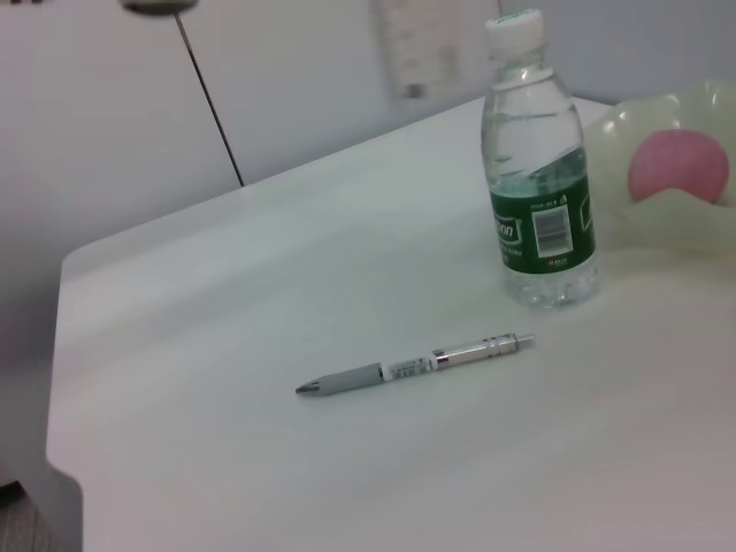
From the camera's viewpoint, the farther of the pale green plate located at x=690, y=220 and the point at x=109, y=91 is the point at x=109, y=91.
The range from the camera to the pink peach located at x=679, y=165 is 47.6 cm.
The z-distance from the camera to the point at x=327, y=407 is 41.9 cm.
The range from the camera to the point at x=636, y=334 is 40.5 cm.
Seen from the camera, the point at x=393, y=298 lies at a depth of 51.2 cm.
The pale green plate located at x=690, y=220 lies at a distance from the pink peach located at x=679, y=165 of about 6.6 cm.
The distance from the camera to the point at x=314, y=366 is 46.1 cm.
